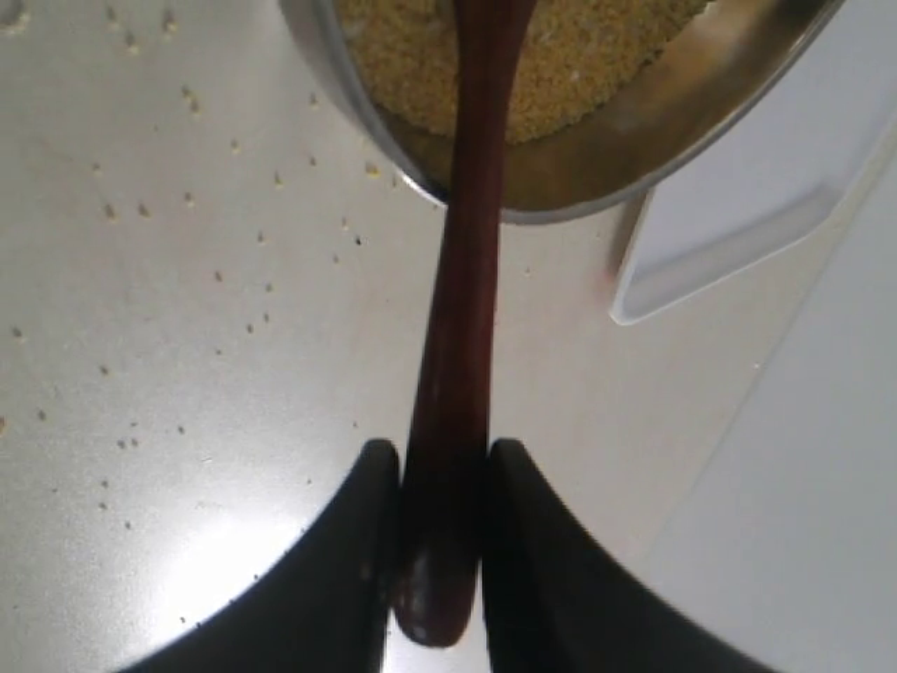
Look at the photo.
**Question:** which way vertically in the image should the gripper go to move toward the steel bowl at 733,52, down or up?
**Answer:** up

**Question:** Is the straight-line distance from the robot's fingertips to the white tray at 754,195 more than 20 centimetres?
**Answer:** Yes

**Question:** I need the image direction: is the spoon at 440,529 up or down from the white tray at 754,195 in this shot?
**Answer:** down

